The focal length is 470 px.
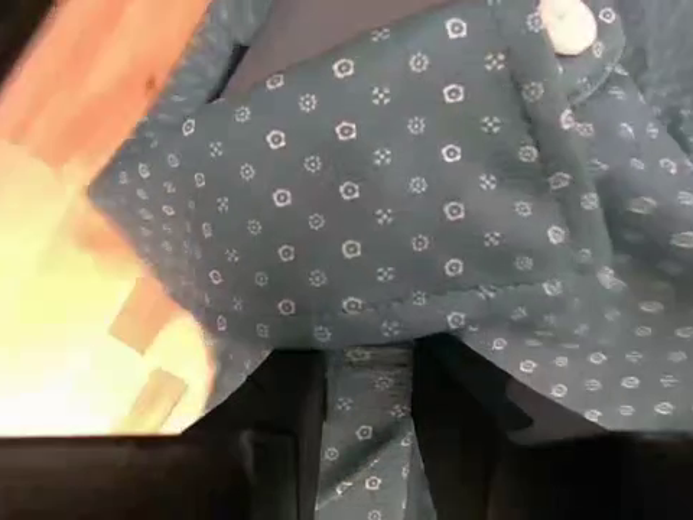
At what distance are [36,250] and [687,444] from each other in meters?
0.233

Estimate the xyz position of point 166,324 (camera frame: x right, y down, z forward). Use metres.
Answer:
(-0.080, 0.028, 0.203)

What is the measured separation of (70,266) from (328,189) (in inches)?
6.73

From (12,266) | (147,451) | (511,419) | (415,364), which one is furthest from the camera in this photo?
(12,266)

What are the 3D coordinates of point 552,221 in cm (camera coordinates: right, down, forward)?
(3.5, -0.6, 8.0)

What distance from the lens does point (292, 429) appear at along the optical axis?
6.0 centimetres

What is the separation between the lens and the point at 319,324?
8.6 cm

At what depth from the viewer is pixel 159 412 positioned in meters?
0.201

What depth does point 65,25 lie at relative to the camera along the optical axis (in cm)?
20.5

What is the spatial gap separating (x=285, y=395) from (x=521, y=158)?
5.4cm

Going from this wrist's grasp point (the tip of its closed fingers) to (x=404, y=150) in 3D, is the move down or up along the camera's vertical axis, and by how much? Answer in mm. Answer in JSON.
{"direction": "up", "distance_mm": 38}

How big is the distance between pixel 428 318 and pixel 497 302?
0.012 m

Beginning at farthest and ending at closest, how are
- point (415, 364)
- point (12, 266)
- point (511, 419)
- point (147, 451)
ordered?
point (12, 266)
point (415, 364)
point (511, 419)
point (147, 451)

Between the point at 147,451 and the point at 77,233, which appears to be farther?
the point at 77,233

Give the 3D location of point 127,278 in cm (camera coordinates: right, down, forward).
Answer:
(-9.7, 0.8, 20.2)

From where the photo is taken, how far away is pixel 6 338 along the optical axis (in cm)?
19.8

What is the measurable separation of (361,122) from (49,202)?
18.4 cm

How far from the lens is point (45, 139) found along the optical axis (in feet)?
0.664

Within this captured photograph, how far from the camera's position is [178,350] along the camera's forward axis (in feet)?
0.664

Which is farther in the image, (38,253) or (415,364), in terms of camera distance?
(38,253)

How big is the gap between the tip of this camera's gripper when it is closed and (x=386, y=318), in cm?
2.8

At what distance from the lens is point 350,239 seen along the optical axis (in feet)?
0.267

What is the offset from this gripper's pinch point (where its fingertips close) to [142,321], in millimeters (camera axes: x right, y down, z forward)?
(-95, 7, 92)

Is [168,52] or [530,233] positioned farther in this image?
[168,52]

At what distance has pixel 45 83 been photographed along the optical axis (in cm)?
20.3

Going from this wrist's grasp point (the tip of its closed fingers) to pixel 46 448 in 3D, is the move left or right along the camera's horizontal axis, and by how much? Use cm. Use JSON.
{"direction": "left", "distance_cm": 2.7}
